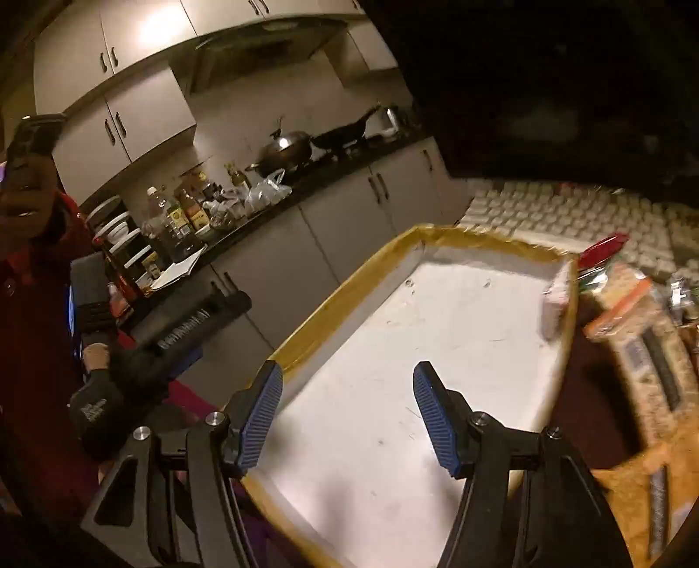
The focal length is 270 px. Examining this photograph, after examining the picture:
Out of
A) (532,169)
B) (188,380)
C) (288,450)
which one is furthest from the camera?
(188,380)

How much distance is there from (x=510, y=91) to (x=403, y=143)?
1.04 m

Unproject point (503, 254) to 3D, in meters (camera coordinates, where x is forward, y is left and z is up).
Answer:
(0.234, -0.154, 0.042)

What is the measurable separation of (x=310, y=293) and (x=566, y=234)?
913mm

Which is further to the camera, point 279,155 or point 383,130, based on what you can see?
point 383,130

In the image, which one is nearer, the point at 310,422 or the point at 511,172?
the point at 310,422

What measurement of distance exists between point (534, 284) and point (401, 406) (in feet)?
0.54

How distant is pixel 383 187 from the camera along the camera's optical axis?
1.12m

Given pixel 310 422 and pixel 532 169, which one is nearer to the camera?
pixel 310 422

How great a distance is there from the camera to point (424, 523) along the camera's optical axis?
0.11 metres

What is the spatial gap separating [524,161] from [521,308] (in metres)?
0.22

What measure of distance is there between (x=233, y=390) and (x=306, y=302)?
17.72 inches

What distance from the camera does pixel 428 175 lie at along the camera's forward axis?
1265mm

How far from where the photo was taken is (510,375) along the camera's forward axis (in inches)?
6.37

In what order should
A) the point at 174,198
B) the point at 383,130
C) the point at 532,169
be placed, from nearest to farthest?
the point at 532,169 → the point at 174,198 → the point at 383,130

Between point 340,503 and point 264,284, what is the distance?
85.5cm

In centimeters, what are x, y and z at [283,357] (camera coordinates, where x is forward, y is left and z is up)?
(21.0, 5.2, -4.9)

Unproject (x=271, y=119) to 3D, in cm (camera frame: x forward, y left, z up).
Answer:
(119.5, 41.0, 95.6)

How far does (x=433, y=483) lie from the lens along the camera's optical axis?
0.13 metres

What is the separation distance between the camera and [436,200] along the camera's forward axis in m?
1.33

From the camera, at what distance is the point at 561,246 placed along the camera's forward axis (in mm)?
201

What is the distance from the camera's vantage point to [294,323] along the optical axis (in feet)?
3.37

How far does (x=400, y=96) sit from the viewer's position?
5.282 feet
